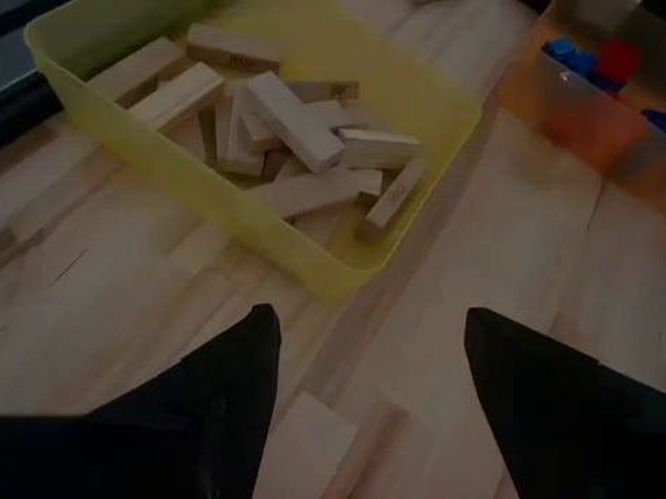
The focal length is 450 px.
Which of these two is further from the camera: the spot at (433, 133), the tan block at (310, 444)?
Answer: Probably the spot at (433, 133).
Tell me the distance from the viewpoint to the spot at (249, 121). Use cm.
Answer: 30.1 centimetres from the camera.
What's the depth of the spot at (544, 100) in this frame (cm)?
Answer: It's 42.0 centimetres away.
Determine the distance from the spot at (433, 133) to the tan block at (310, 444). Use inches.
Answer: I get 9.9 inches.
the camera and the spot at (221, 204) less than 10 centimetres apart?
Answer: no
